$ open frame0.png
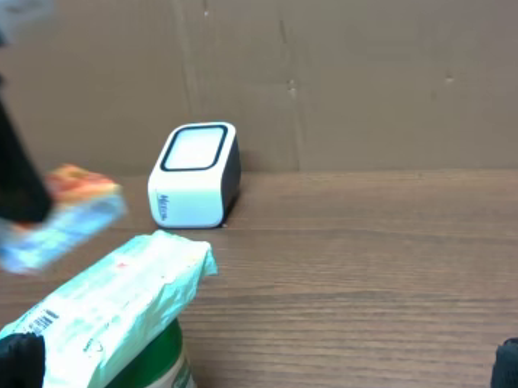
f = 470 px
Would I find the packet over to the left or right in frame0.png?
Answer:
left
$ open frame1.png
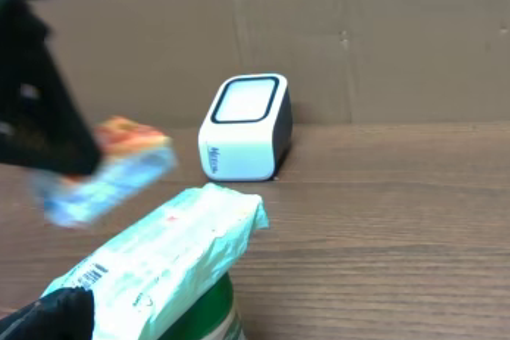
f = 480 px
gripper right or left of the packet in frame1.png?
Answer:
right
